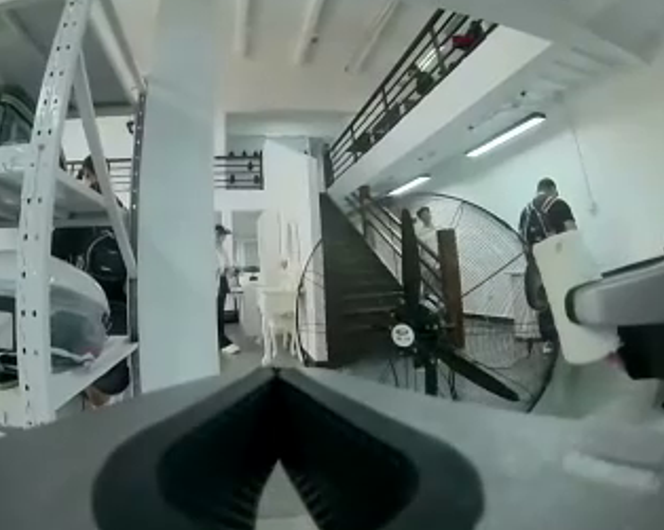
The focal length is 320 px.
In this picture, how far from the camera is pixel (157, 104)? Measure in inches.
31.2 in.
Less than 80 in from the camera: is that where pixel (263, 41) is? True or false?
False.
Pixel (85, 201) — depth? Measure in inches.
24.8 in.
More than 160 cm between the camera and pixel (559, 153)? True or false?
True.
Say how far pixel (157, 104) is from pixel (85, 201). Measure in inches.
15.3 in.
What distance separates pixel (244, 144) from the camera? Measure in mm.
6256 mm.
